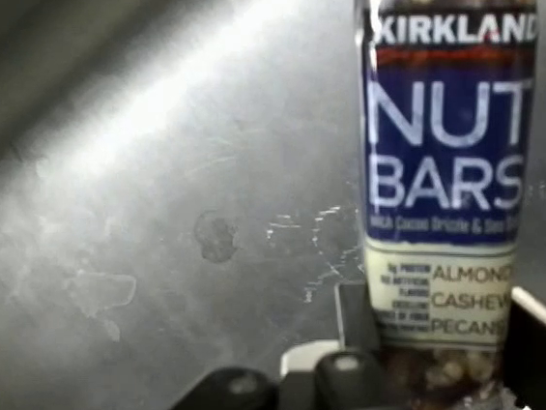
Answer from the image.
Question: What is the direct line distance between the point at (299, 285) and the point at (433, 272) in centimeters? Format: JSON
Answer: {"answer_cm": 17.5}

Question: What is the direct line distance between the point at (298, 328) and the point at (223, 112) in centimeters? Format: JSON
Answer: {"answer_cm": 10.1}

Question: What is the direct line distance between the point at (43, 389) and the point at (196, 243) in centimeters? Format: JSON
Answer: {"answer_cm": 10.8}

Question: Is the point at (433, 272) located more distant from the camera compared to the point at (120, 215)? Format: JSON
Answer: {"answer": false}

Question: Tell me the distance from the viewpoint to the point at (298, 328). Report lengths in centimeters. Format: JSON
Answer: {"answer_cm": 31.5}

